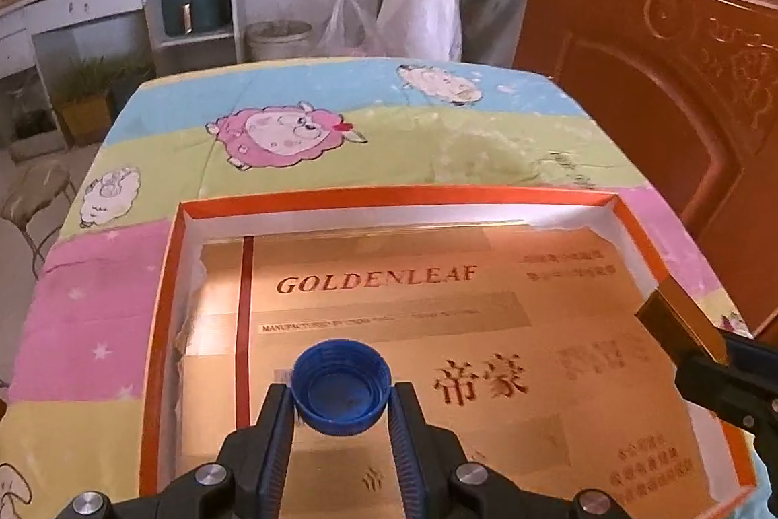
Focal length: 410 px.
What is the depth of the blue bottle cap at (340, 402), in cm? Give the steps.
Actual size ≈ 2.9 cm
Edge pixels: (340, 339), (340, 436)
Apparent size = 436 − 339 = 97 px
Depth = focal length × actual size ÷ apparent size = 410 × 2.9 ÷ 97 = 12.3 cm
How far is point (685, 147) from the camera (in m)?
0.457
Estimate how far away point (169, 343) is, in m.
0.184
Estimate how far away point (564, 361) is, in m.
0.198
